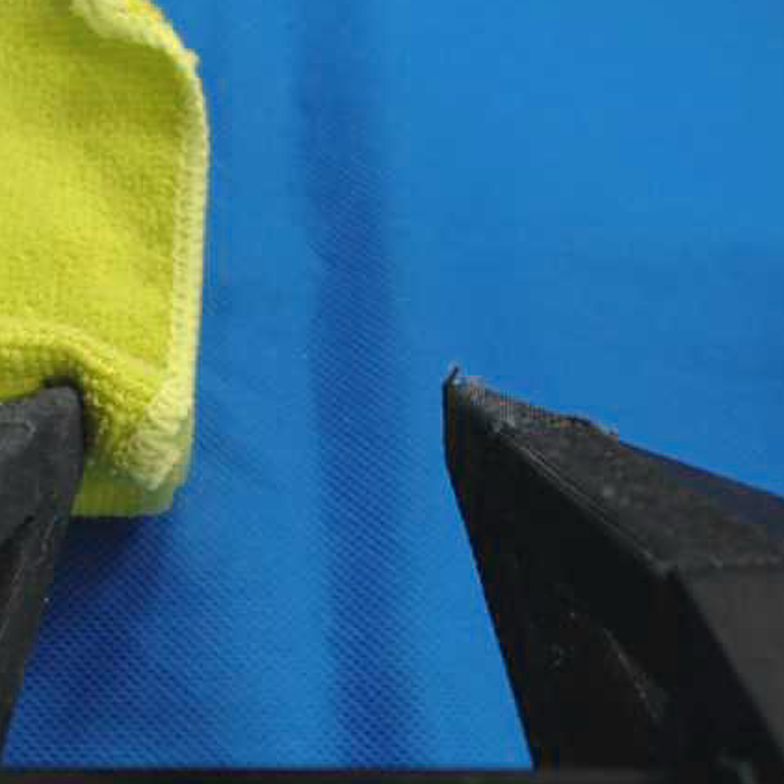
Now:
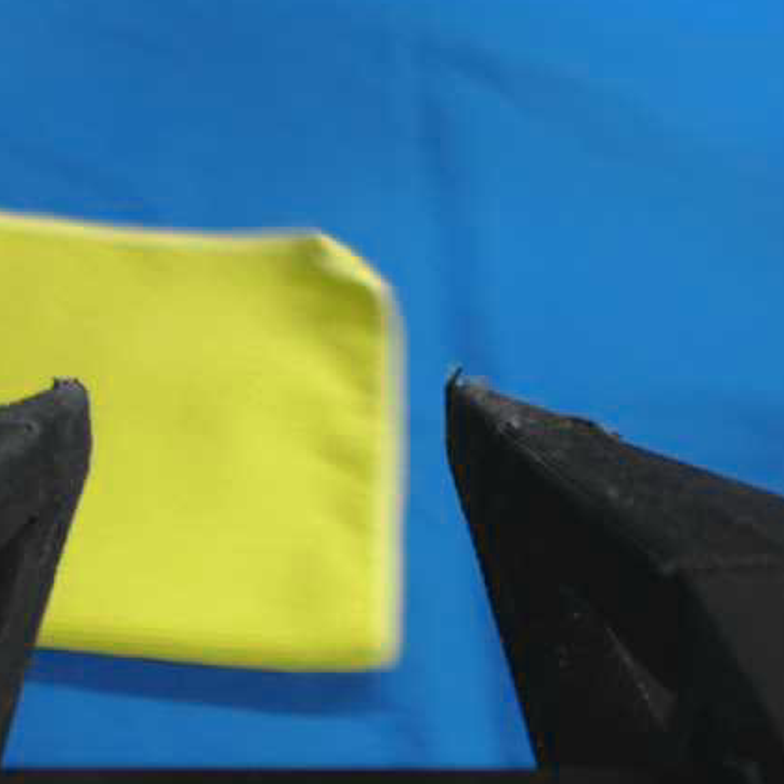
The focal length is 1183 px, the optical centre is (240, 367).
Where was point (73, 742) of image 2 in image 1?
out of view
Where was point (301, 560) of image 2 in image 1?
hidden
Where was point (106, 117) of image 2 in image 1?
out of view
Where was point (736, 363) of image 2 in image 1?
[767, 205]
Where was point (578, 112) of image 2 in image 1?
out of view
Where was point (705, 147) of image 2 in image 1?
out of view
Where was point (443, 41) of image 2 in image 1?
out of view
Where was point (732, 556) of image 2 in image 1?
on the gripper
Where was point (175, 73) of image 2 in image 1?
out of view
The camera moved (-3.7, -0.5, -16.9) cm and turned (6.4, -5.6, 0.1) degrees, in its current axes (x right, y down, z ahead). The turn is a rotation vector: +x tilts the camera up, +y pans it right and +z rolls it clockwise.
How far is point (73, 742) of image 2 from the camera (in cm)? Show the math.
Match in image 1: out of view, so can't triangulate
Estimated depth ≈ 32.0 cm
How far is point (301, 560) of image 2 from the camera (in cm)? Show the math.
Match in image 1: hidden, so can't triangulate
Estimated depth ≈ 35.0 cm
